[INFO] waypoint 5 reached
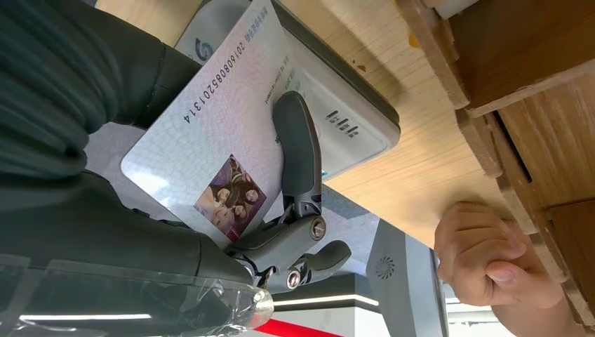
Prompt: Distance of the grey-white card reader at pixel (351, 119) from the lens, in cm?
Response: 16.5

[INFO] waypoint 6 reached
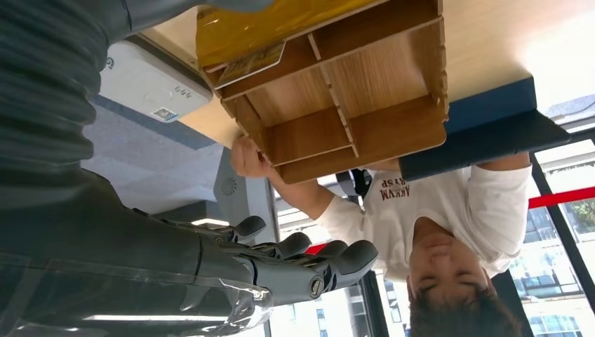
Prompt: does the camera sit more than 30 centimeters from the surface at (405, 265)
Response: Yes.

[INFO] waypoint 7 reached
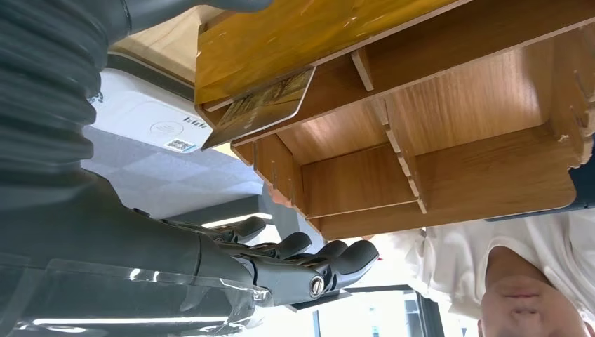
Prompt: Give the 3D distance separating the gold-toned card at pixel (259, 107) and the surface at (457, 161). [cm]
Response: 18.0

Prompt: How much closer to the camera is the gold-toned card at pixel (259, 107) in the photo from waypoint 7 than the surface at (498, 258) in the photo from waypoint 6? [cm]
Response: 53.9

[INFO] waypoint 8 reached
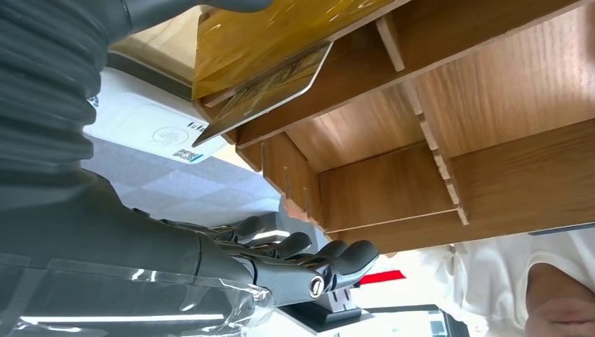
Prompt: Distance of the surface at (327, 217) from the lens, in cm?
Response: 24.1

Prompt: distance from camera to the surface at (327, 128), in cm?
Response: 22.3

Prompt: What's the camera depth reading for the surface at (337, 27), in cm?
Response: 12.3

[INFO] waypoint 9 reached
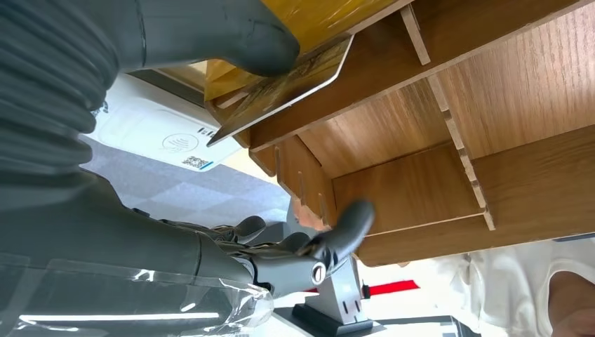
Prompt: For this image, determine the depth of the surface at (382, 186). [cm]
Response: 22.4

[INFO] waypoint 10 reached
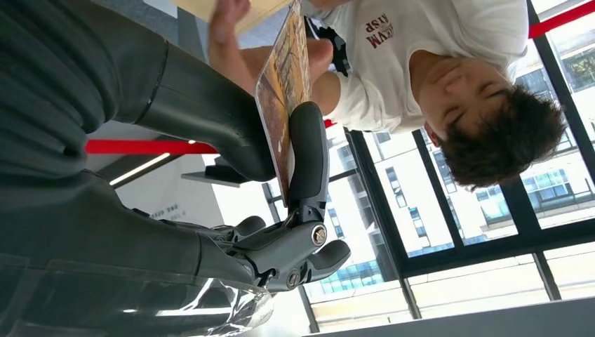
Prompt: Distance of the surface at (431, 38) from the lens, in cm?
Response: 65.6

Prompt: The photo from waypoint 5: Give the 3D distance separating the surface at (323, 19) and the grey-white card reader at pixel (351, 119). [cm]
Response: 5.3

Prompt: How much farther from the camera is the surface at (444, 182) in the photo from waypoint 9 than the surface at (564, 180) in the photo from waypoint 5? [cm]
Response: 6.9

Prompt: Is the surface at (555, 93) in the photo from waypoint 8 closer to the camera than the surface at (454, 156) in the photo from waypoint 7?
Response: Yes.

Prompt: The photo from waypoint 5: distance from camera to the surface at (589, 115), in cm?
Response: 11.5

